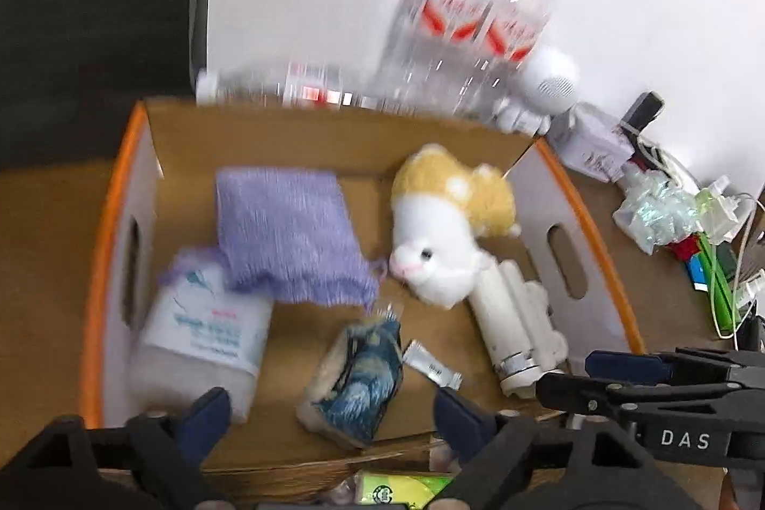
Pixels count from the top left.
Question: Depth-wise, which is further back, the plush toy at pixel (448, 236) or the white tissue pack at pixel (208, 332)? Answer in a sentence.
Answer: Comparing the plush toy at pixel (448, 236) with the white tissue pack at pixel (208, 332), the object at greater depth is the plush toy.

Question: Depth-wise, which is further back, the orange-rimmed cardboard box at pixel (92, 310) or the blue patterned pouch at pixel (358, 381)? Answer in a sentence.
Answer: Comparing the orange-rimmed cardboard box at pixel (92, 310) with the blue patterned pouch at pixel (358, 381), the object at greater depth is the blue patterned pouch.

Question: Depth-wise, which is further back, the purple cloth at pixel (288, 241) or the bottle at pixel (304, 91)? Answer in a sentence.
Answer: Comparing the purple cloth at pixel (288, 241) with the bottle at pixel (304, 91), the object at greater depth is the bottle.

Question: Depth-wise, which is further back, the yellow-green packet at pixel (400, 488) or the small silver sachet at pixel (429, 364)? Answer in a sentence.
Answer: Comparing the yellow-green packet at pixel (400, 488) with the small silver sachet at pixel (429, 364), the object at greater depth is the small silver sachet.

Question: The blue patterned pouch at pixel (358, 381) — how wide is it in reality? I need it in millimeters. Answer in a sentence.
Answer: The width across the blue patterned pouch at pixel (358, 381) works out to 46 millimeters.

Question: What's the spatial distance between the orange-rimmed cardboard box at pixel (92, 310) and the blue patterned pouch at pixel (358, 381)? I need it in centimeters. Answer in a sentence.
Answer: In the real scene, the orange-rimmed cardboard box at pixel (92, 310) and the blue patterned pouch at pixel (358, 381) are separated by 13.8 centimeters, point to point.

